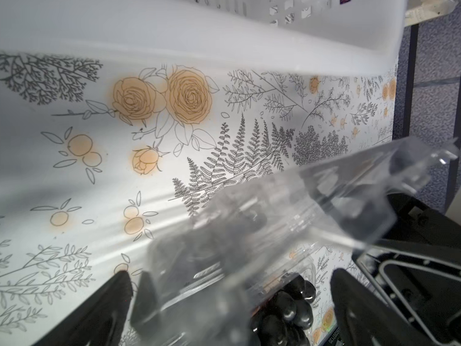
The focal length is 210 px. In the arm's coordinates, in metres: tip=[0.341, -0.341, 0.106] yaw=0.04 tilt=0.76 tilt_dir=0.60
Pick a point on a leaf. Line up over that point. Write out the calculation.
Leaf: pixel (70, 162)
Spot straight below the gripper: (162, 223)
Offset right in the image ≈ -0.054 m
Offset up in the image ≈ 0.048 m
Image right, in the arm's axes = (cos(yaw), sin(yaw)) = (cos(0.04), sin(0.04)) = (0.999, 0.040)
Image up, in the arm's axes = (-sin(yaw), cos(yaw)) = (-0.040, 0.999)
Move = offset right × image right + offset up × image up = -0.054 × (0.999, 0.040) + 0.048 × (-0.040, 0.999) = (-0.056, 0.046) m
New position = tip + move = (0.341, -0.341) + (-0.056, 0.046) = (0.285, -0.295) m
Distance to move = √((-0.056)² + 0.046²) = 0.072 m
Lined up before the move (within 0.02 m)? 0.072 ≥ 0.02, so no
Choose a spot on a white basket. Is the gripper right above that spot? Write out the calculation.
White basket: pixel (289, 22)
Spot straight below the gripper: (162, 223)
Offset right in the image ≈ 0.097 m
Offset up in the image ≈ 0.151 m
Image right, in the arm's axes = (cos(yaw), sin(yaw)) = (cos(0.04), sin(0.04)) = (0.999, 0.040)
Image up, in the arm's axes = (-sin(yaw), cos(yaw)) = (-0.040, 0.999)
Move = offset right × image right + offset up × image up = 0.097 × (0.999, 0.040) + 0.151 × (-0.040, 0.999) = (0.091, 0.155) m
New position = tip + move = (0.341, -0.341) + (0.091, 0.155) = (0.432, -0.186) m
Distance to move = √(0.091² + 0.155²) = 0.180 m
Lined up (within 0.02 m)? 0.180 ≥ 0.02, so no
